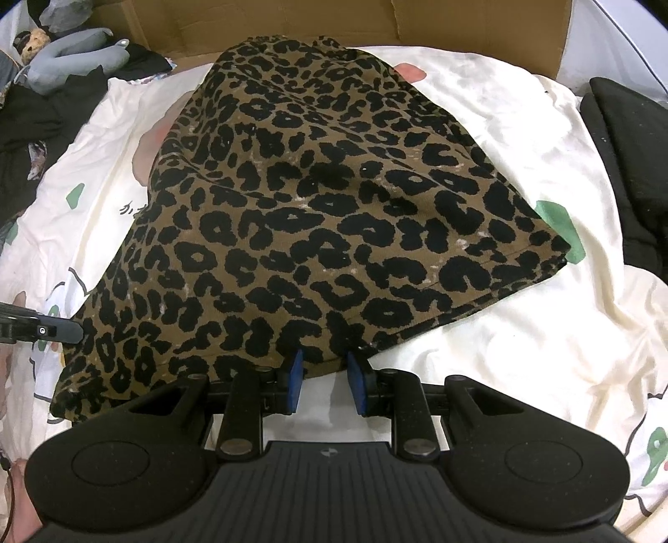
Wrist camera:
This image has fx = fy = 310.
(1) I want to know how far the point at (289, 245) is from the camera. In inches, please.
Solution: Approximately 7.5 inches.
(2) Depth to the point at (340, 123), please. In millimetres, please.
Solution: Approximately 224 millimetres.
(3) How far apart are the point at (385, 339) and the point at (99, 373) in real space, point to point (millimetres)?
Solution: Approximately 203 millimetres.
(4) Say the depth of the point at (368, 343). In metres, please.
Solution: Approximately 0.168 metres.
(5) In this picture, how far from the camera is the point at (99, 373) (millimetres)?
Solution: Approximately 173 millimetres.
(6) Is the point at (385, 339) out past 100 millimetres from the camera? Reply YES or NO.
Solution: YES.
